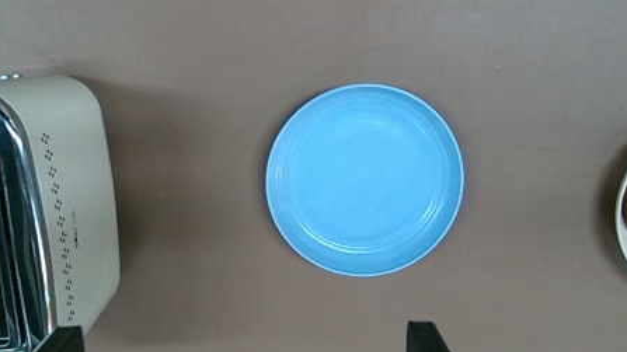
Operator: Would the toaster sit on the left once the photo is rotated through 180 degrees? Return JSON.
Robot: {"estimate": "no"}
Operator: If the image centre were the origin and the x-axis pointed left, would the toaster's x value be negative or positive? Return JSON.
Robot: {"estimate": "positive"}
